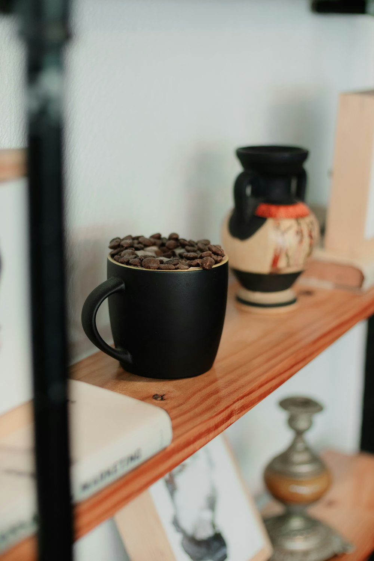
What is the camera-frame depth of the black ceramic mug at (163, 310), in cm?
86.6
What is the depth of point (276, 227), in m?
1.02
